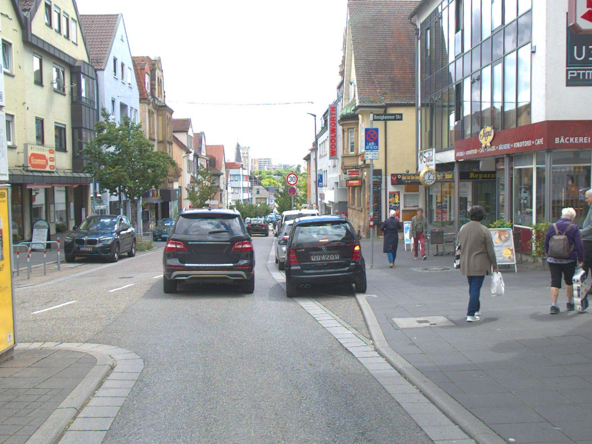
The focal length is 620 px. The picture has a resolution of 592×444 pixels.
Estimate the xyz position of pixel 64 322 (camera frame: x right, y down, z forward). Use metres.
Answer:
(-3.42, 1.42, 9.11)

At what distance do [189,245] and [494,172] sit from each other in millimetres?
15830

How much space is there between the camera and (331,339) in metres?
8.12

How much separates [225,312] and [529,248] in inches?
436

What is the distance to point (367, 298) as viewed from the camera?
1165 cm

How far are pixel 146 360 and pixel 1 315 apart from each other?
1.54m

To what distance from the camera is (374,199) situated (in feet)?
116

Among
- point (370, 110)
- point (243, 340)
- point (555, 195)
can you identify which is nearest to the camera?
point (243, 340)

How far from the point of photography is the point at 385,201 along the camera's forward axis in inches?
1409

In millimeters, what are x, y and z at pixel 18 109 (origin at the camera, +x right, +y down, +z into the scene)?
(-11708, -4523, 26003)

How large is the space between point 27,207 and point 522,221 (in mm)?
20270

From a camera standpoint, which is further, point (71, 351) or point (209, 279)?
point (209, 279)

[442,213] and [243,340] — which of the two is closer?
[243,340]

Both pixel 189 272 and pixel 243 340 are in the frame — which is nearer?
pixel 243 340

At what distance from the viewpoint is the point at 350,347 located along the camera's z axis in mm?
7760

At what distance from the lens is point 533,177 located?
17428mm

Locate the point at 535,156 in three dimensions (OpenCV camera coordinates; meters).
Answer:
(6.80, -1.79, 17.60)

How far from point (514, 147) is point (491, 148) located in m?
1.86

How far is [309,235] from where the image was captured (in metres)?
12.8

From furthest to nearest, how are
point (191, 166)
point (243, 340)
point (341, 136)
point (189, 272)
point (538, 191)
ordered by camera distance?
point (191, 166), point (341, 136), point (538, 191), point (189, 272), point (243, 340)

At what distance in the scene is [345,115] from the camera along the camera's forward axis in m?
39.1

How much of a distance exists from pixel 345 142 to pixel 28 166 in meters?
20.8

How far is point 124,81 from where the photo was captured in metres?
43.3
